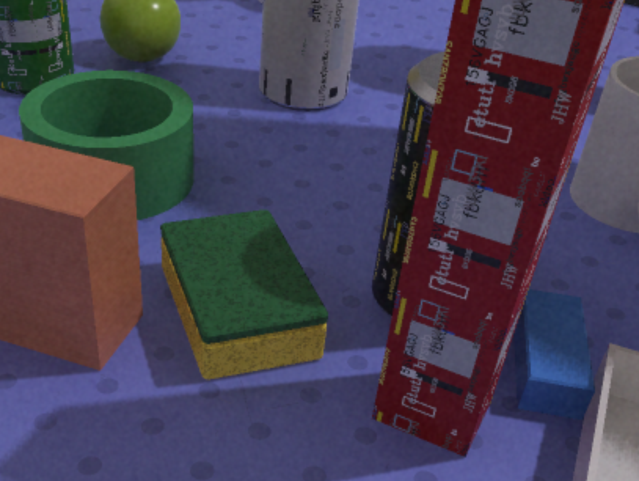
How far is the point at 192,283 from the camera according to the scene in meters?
0.378

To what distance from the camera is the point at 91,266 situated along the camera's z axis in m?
0.333

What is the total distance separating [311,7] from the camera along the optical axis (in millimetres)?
554

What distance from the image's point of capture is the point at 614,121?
19.11 inches

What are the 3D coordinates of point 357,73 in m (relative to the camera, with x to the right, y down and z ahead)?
(0.028, -0.130, 0.662)

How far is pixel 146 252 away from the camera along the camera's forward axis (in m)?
0.443

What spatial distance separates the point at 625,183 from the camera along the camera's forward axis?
49.1 cm

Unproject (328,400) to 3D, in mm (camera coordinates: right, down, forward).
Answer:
(4, 72, 364)

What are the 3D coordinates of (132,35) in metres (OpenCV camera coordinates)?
(-0.139, -0.151, 0.613)

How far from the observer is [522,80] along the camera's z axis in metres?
0.257

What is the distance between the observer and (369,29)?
2.431 feet

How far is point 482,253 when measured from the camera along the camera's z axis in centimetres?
29.1

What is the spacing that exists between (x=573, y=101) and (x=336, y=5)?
33.2cm
